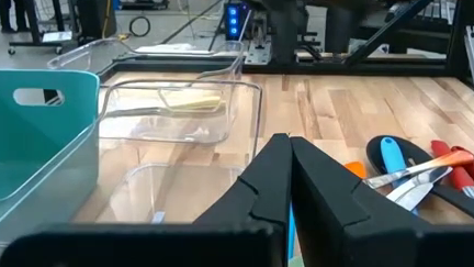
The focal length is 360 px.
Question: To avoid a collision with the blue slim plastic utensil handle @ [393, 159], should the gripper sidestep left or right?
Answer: left

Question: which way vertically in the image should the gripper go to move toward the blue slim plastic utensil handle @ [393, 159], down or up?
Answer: down

